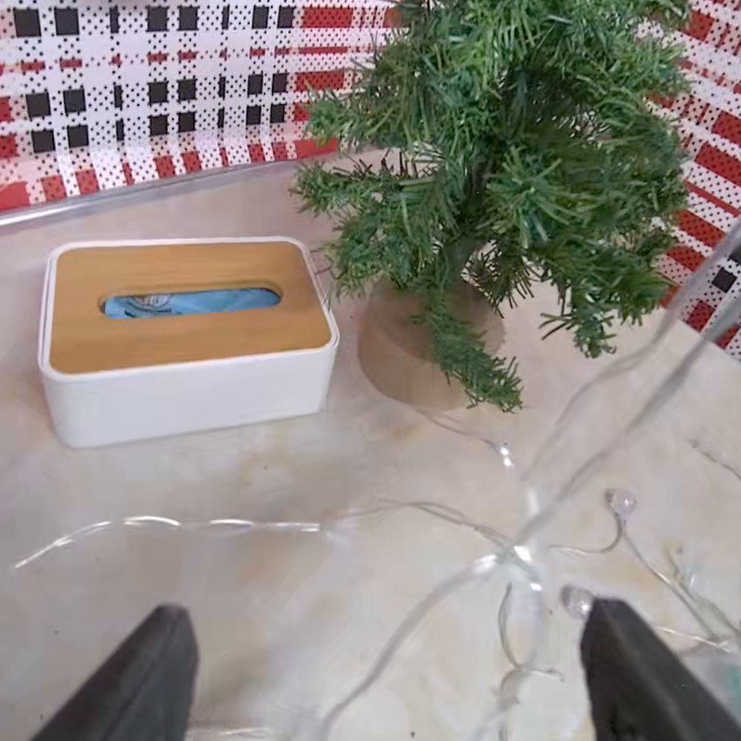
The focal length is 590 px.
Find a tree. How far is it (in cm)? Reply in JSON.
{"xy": [525, 182], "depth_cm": 28.7}
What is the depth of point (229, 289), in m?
0.41
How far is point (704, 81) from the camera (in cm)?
60.5
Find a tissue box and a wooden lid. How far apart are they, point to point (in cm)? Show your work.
Tissue box: at (136, 378), depth ≈ 34.4 cm
Wooden lid: at (95, 273), depth ≈ 39.3 cm
Gap in the image plane ≈ 7.7 cm
Depth gap = 39.3 − 34.4 = 4.9 cm
Distance = √(gap in the image plane² + depth gap²) = √(7.7² + 4.9²) = 9.1 cm
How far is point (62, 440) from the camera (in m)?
0.36
